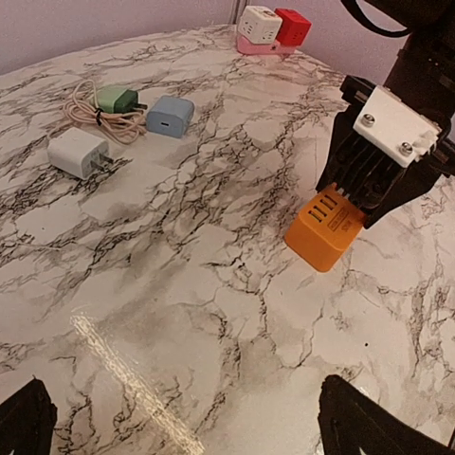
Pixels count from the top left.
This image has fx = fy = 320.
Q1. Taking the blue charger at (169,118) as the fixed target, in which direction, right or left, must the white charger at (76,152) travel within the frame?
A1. right

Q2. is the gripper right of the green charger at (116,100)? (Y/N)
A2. Y

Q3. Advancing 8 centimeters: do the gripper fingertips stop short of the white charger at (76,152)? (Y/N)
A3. Y

